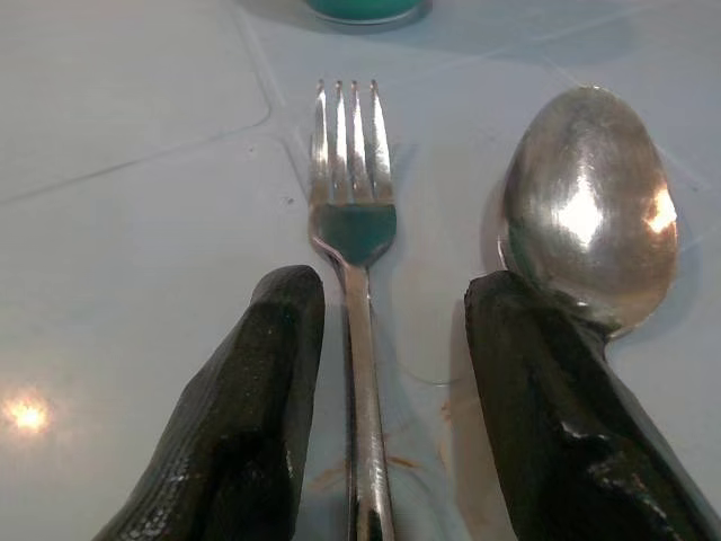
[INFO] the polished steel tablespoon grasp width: 45 millimetres
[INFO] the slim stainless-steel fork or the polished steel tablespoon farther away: the slim stainless-steel fork
